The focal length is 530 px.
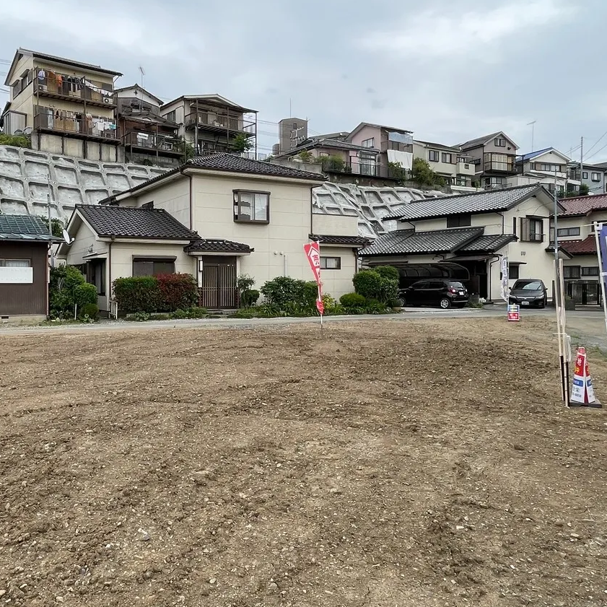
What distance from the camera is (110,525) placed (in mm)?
3345

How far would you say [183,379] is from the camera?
7.68m

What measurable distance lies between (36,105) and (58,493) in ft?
122

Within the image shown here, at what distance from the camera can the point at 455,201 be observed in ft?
111

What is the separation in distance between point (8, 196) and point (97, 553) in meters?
29.8

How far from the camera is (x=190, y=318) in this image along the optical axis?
1878 centimetres

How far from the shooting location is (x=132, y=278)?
18239mm

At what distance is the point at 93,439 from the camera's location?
4908 mm

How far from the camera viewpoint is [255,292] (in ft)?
71.1

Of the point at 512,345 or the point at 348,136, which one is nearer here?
the point at 512,345

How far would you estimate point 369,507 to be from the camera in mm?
3841

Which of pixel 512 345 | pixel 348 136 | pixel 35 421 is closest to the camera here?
pixel 35 421

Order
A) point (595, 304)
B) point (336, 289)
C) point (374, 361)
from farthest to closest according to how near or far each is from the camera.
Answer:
point (595, 304)
point (336, 289)
point (374, 361)

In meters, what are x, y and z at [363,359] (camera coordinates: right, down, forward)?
(1.02, 0.98, 9.91)

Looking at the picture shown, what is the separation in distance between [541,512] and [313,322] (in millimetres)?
14163

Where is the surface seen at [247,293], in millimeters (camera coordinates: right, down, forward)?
(-2331, -434, 21412)

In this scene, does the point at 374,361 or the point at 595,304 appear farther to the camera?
the point at 595,304

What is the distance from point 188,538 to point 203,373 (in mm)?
4968

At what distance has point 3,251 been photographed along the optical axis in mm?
17002

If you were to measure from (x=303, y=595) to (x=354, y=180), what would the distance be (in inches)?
1834

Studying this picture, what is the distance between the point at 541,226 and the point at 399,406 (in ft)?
93.9

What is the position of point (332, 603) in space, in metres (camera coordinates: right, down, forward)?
(0.12, 1.49, 2.75)

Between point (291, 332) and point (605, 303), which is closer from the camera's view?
point (605, 303)
